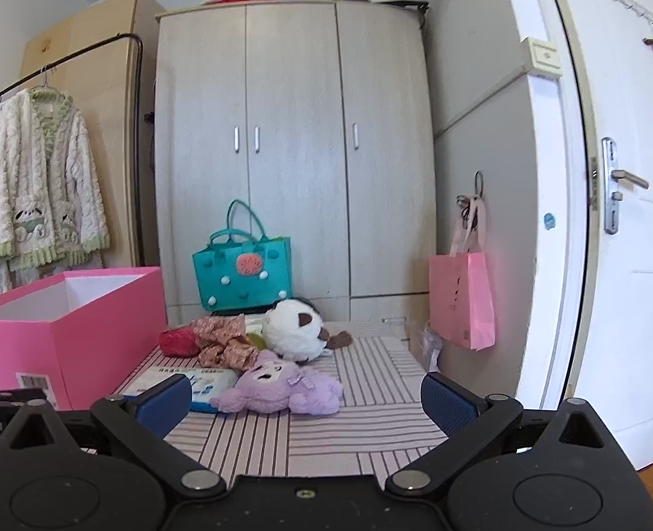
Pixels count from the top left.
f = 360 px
1. What's the z-distance of point (571, 320) from the camera?
(a) 146 centimetres (b) 68 centimetres (c) 311 centimetres (d) 664 centimetres
b
2. In terms of depth, which comes first from the camera: point (557, 100) or point (70, 51)?
(a) point (557, 100) (b) point (70, 51)
a
3. In the actual world, point (117, 132) is how far from point (571, 320)?
(a) 162 centimetres (b) 308 centimetres (c) 586 centimetres
a
4. camera to point (338, 297) distance pls
(a) 129 centimetres (b) 79 centimetres (c) 30 centimetres (d) 48 centimetres
a
5. Let me check the distance from point (338, 297) to point (280, 14).
(a) 174 centimetres (b) 275 centimetres (c) 110 centimetres (d) 434 centimetres
c
6. From the camera's point of view, is point (117, 132) more than 50 centimetres away?
(a) No (b) Yes
b
7. What's the camera depth reading for point (295, 84)?
(a) 836 centimetres (b) 223 centimetres (c) 432 centimetres (d) 115 centimetres
d
